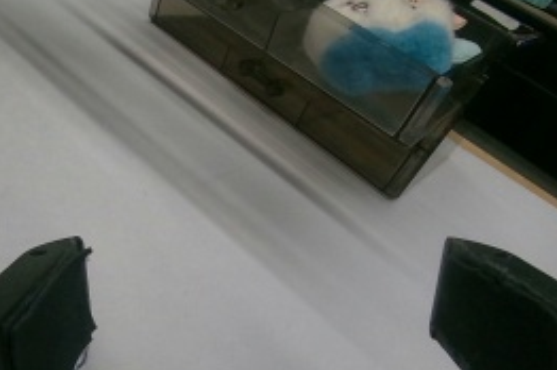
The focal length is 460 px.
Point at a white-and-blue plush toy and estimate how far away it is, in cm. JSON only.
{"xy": [402, 22], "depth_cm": 19.0}
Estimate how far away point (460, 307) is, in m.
0.094
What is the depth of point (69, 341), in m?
0.091
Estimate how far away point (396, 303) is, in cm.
21.8
